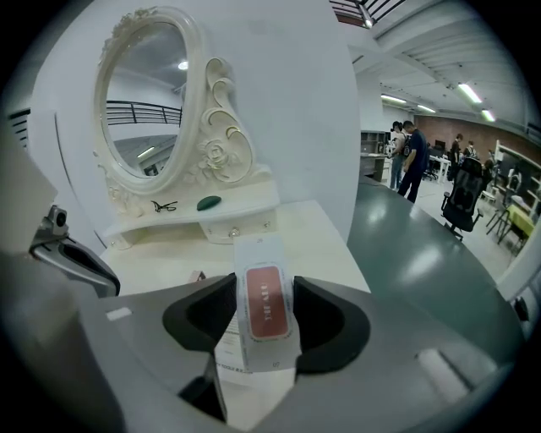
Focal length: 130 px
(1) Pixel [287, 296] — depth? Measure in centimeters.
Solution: 9.3 cm
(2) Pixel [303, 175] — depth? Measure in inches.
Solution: 14.2 in
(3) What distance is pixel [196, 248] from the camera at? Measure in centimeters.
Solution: 29.1 cm
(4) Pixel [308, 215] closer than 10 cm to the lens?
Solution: no
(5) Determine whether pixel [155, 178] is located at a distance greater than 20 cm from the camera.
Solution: yes
